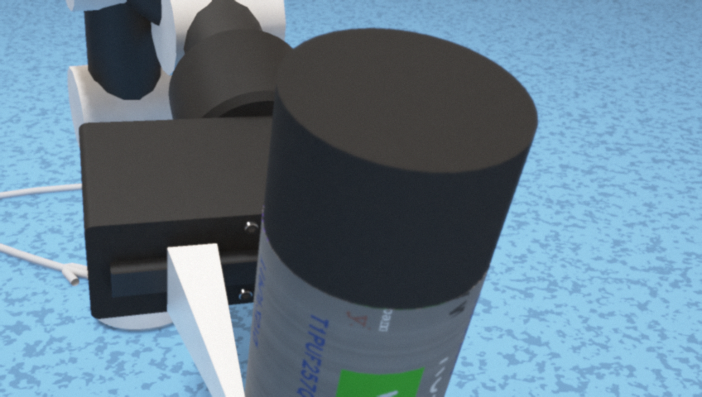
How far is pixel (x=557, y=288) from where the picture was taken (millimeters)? 583
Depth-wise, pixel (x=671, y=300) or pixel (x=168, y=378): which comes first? pixel (x=168, y=378)
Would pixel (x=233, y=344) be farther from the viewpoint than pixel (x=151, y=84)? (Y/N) N
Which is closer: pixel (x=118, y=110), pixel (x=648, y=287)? pixel (x=118, y=110)
